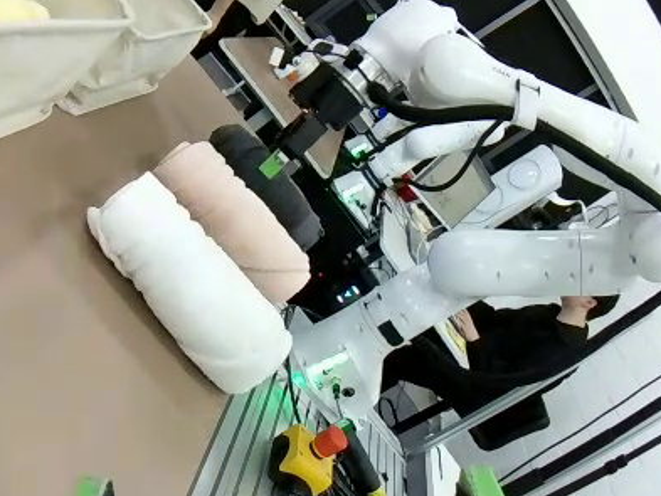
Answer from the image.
What's the depth to the spot at x=308, y=172, in centimeters? 202 cm
How far away from the viewer does the spot at x=559, y=253 sit, in centimeters? 88 cm
How far away does the spot at x=125, y=278 sit from the point where this was shot, in centimeters? 51 cm
Tell me the depth offset from the spot at x=10, y=51 to the spot at x=194, y=195. (Unit: centimeters) 32 cm
